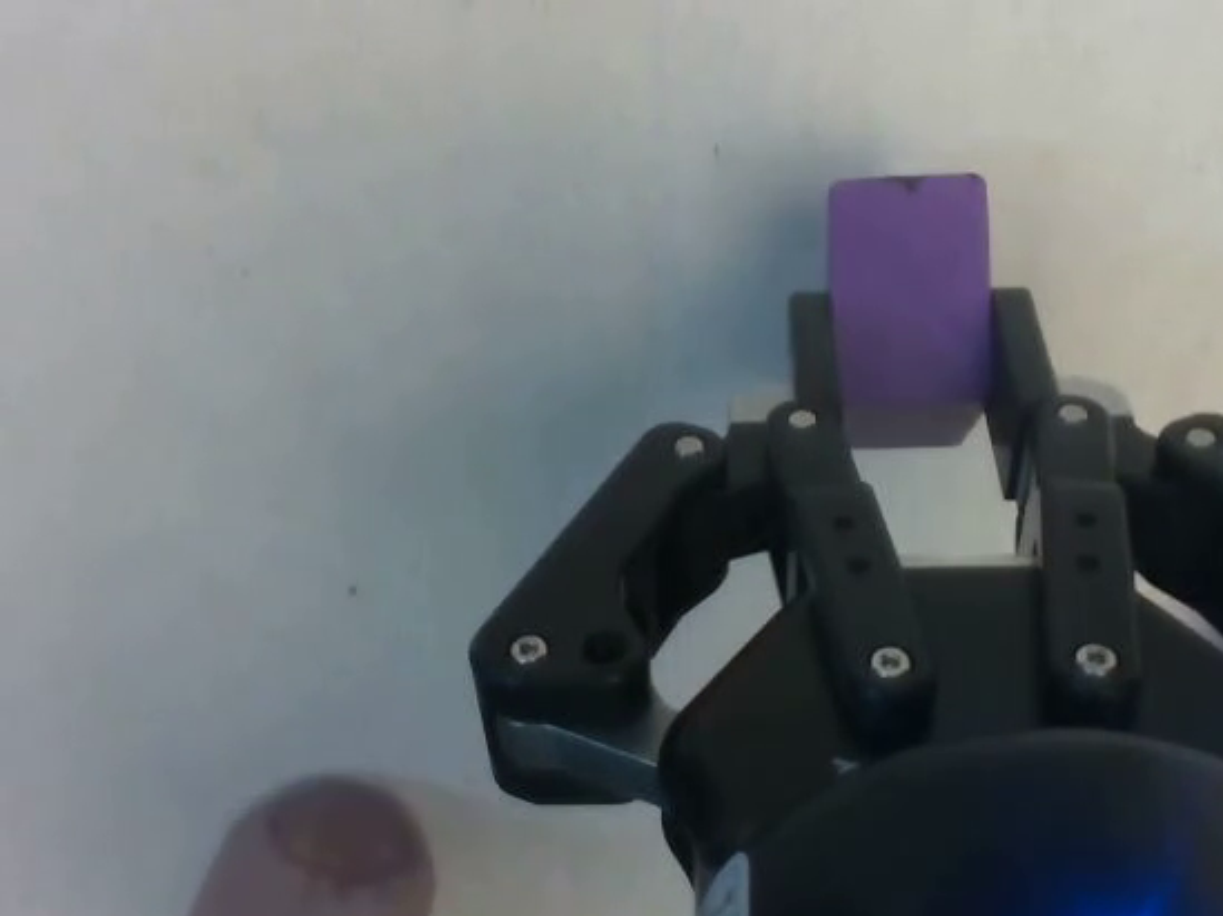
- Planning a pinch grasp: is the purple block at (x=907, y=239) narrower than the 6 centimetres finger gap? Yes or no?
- Yes.
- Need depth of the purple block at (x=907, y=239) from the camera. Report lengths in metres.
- ~0.217 metres.
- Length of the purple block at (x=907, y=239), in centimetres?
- ~3.9 centimetres.
